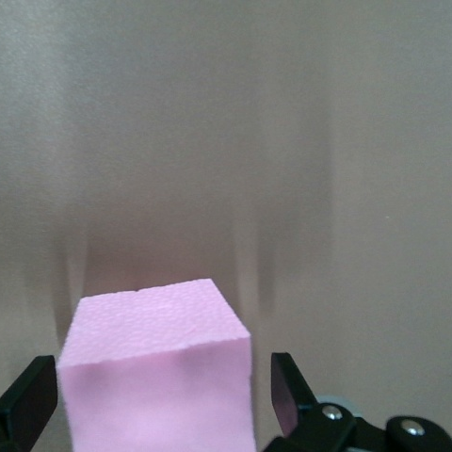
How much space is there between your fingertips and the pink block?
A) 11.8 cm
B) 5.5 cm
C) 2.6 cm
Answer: B) 5.5 cm
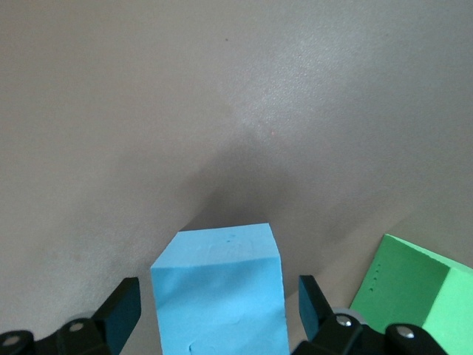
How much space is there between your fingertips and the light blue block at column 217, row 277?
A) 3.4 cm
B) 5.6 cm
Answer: A) 3.4 cm
